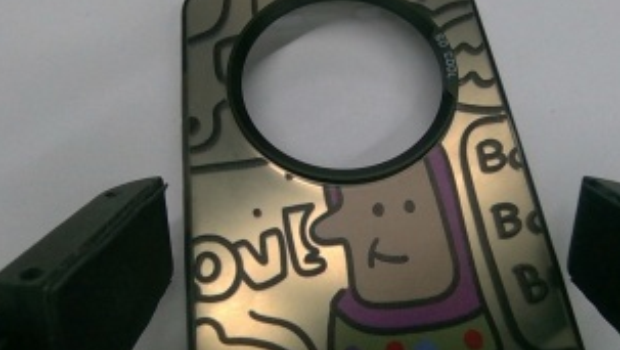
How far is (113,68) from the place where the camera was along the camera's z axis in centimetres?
12.6

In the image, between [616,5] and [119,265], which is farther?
[616,5]

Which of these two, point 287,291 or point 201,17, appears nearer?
point 287,291

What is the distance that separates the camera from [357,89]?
122 mm

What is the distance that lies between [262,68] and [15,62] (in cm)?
7.1

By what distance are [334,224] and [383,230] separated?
0.011 meters

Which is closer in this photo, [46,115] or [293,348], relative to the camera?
[293,348]

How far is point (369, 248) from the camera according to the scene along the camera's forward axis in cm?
9.6

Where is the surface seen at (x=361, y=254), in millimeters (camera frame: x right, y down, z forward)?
(11, 17, 95)

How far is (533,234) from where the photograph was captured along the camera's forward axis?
96mm

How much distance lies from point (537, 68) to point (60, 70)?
0.441 ft

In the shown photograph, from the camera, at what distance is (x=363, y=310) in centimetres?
9.2

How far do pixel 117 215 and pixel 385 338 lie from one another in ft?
0.183

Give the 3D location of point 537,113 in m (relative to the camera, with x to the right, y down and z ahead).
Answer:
(0.062, -0.017, 0.118)

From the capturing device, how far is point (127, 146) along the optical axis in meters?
0.118

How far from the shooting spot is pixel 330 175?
0.101 meters

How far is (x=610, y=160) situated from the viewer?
0.369 ft
